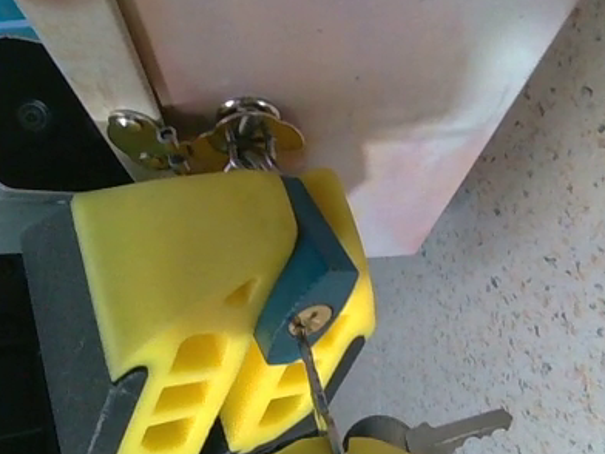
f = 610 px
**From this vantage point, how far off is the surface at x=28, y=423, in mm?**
Somewhere near 136 mm.

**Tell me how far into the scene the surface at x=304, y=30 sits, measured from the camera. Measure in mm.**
That's 95 mm.

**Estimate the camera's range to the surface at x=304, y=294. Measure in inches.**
Looks like 3.8 in.

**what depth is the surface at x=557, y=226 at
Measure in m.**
Somewhere near 0.168 m.

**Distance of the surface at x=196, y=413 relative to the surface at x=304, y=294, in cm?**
approx 3.5 cm

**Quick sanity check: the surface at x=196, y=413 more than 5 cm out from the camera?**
yes

